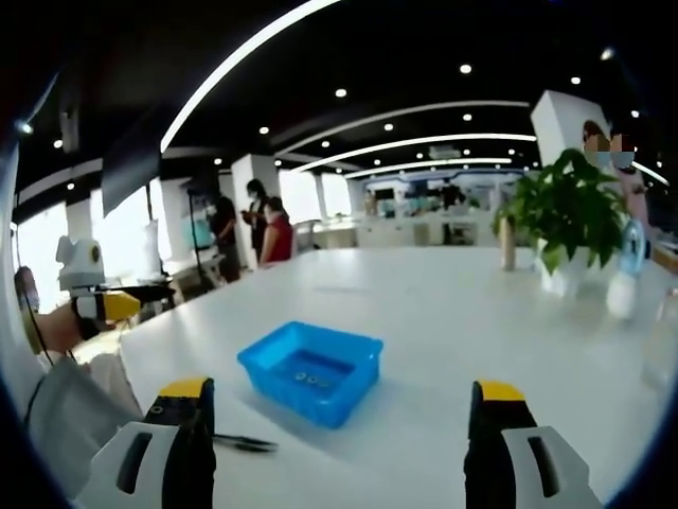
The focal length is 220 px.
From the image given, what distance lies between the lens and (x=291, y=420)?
0.219 meters

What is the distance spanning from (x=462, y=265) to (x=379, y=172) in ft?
16.726

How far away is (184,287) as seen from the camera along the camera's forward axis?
235.9 cm

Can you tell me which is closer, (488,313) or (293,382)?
(293,382)

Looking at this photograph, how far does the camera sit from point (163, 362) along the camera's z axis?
0.336 metres

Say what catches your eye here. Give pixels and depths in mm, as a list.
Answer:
- container [310,369]: 311 mm
- tweezers [245,442]: 181 mm

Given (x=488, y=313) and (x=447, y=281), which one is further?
(x=447, y=281)

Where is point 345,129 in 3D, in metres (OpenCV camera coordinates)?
(0.075, -2.706, 3.652)

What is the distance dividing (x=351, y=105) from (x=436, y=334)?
3.537 m

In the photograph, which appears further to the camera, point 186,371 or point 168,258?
point 168,258

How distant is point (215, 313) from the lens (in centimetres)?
58.0

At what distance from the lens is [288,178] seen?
16.035 feet

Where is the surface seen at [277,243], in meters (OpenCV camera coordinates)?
(-0.555, -0.251, 1.861)

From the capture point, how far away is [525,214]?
0.378m

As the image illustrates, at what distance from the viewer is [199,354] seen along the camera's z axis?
0.369 metres

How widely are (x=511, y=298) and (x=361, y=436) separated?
1.449ft

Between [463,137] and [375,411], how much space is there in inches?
199.37

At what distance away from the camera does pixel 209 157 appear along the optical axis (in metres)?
3.381
